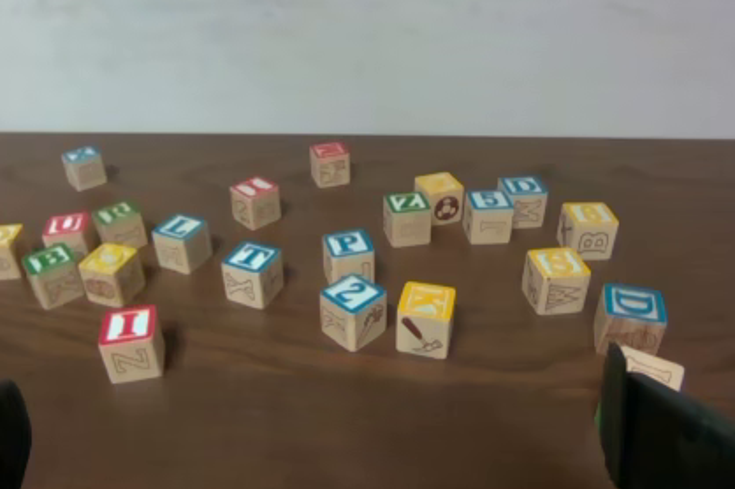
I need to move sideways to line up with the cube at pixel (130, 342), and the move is 4.0 inches to the left.
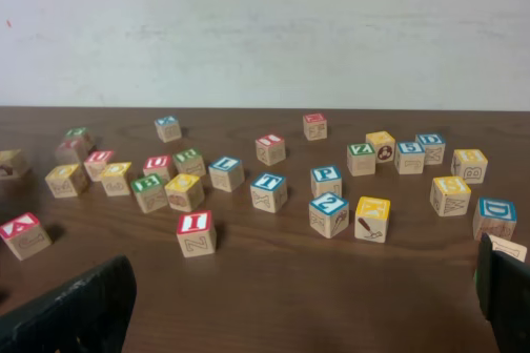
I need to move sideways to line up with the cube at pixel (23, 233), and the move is 10.9 inches to the left.
